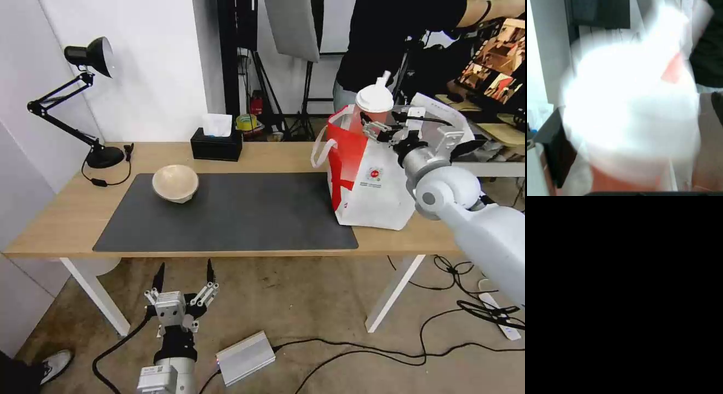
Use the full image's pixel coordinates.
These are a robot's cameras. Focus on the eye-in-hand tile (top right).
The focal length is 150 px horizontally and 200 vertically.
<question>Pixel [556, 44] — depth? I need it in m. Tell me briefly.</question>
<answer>Its depth is about 0.780m.</answer>
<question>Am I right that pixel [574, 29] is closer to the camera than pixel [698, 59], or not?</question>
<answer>yes</answer>
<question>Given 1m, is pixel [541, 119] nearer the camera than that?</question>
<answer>yes</answer>
